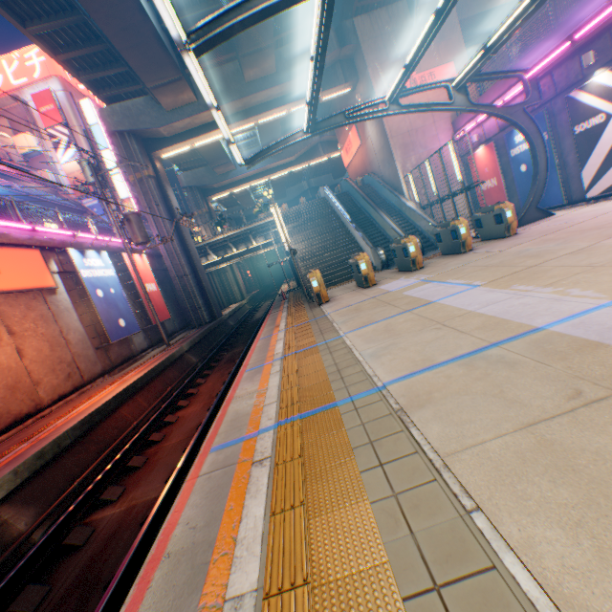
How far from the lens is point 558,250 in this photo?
7.47 metres

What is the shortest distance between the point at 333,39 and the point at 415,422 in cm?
2483

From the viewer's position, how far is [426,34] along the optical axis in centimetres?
933

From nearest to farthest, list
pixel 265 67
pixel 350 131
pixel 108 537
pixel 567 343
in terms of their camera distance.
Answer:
1. pixel 567 343
2. pixel 108 537
3. pixel 265 67
4. pixel 350 131

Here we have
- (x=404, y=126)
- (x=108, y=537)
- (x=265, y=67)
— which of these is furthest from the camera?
(x=404, y=126)

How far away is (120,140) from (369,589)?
2558 centimetres

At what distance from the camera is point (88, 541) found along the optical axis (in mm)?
5000

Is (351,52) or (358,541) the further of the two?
(351,52)

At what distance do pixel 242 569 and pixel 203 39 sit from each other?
799cm

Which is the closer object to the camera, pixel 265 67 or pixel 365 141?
pixel 265 67

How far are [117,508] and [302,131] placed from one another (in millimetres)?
13642

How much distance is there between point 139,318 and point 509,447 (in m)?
18.8

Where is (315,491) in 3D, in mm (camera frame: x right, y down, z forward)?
(76, 1566, 2576)

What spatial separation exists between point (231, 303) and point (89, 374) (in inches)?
943

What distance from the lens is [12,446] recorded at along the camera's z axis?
7.61 meters

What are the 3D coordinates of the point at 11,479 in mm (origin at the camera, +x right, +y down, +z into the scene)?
(-5642, 3330, 5871)

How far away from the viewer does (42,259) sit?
11.9 metres

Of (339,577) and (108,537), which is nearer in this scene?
(339,577)

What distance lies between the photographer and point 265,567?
206 cm

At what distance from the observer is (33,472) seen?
6.30 metres

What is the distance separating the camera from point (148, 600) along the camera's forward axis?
2156 millimetres

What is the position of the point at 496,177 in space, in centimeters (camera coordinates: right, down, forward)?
(1110, -748, 1780)

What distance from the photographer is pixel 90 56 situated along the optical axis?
1611 cm
